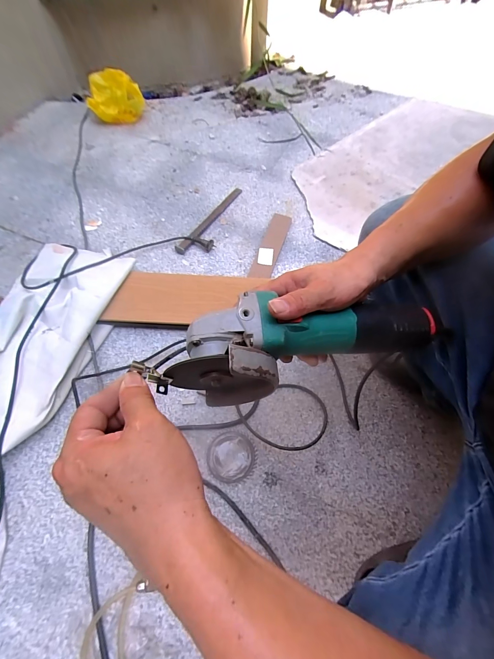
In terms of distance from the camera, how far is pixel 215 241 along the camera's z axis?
0.895 meters

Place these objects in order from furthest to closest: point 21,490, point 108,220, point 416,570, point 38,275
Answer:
point 108,220 → point 38,275 → point 21,490 → point 416,570

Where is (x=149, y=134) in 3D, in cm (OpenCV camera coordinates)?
(-39.4, -79.0, 119.3)

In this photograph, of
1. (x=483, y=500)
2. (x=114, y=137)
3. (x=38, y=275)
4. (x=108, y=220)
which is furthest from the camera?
(x=114, y=137)

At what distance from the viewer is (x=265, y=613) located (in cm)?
15.3

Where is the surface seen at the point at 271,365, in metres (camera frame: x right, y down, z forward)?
(0.020, 0.030, 0.249)

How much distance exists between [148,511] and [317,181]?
1.136 metres

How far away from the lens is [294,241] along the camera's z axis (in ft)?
2.974

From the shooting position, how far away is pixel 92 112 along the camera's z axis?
4.033 ft

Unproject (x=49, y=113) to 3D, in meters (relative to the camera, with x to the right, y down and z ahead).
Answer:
(-0.864, -0.944, 1.285)

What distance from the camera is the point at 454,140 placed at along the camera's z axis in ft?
4.047

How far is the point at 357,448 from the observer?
619 mm

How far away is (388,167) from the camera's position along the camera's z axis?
3.655 ft

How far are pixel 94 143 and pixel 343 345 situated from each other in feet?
4.436

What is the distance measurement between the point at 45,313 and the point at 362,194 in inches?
41.27

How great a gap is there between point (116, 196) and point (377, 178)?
0.938m

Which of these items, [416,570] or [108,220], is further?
[108,220]

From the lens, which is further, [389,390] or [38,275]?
[38,275]

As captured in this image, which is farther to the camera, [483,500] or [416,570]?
[483,500]

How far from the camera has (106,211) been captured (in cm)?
96.4

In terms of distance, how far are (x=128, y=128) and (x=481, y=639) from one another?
5.230 feet

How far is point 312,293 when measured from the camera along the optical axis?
277mm

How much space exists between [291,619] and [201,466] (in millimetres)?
470
